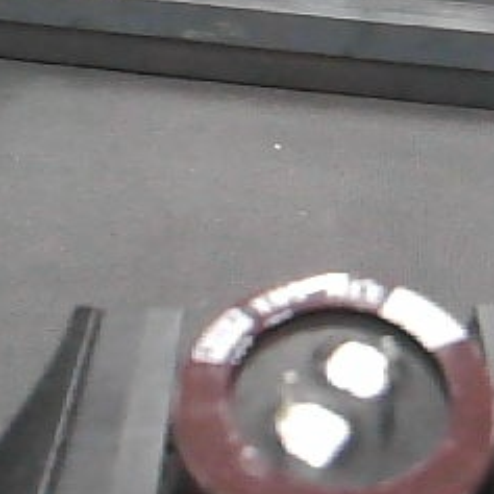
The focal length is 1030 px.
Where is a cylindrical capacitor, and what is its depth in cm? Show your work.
Pixel: (338, 426)
Edge pixels: (178, 454), (492, 454)
Size in the image = 492 − 178 = 314 px
True size ≈ 2.6 cm
Depth = focal length × true size / size in the image = 1030 × 2.6 / 314 = 8.5 cm
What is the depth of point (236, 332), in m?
0.096
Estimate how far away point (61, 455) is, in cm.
8.7
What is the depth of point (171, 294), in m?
0.671
